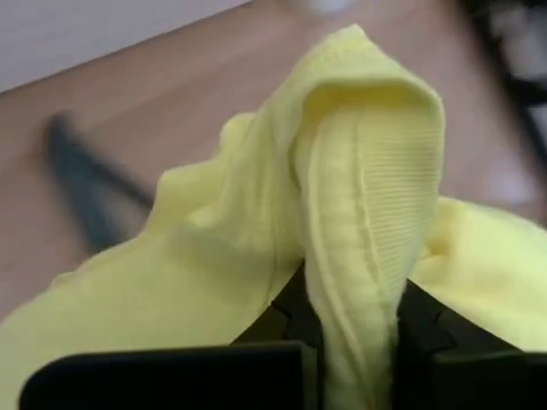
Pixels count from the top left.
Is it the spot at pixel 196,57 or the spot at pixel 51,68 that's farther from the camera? spot at pixel 196,57
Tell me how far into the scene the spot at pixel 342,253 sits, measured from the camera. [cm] 7.4
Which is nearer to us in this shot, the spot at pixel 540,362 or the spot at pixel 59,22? spot at pixel 540,362
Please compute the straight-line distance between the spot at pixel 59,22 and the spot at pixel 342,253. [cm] 27.0
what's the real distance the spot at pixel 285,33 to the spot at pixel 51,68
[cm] 19.1
